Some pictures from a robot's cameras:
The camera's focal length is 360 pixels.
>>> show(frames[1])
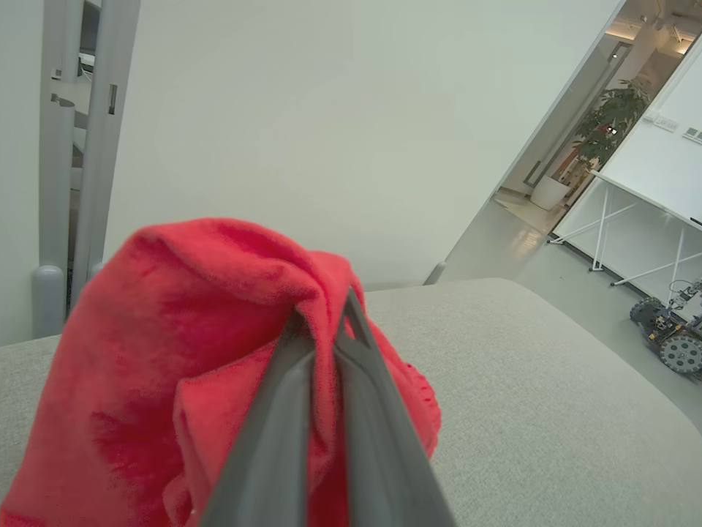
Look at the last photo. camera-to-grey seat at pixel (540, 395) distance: 49 cm
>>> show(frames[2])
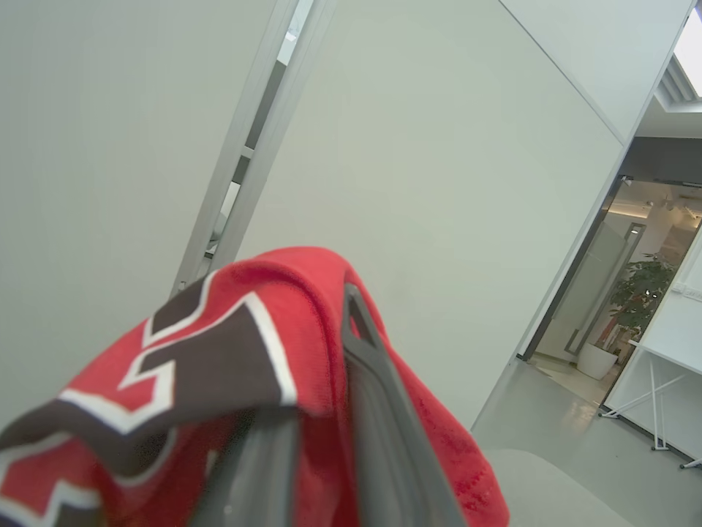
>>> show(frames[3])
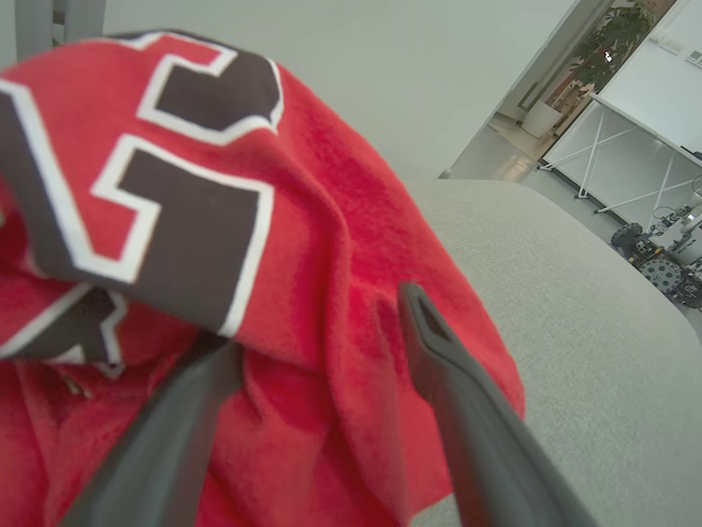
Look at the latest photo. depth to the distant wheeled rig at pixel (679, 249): 213 cm
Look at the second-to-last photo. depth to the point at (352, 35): 61 cm
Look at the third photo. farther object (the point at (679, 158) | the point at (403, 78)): the point at (679, 158)
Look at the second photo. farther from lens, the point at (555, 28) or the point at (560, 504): the point at (555, 28)
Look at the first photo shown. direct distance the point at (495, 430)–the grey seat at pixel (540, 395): 14 cm
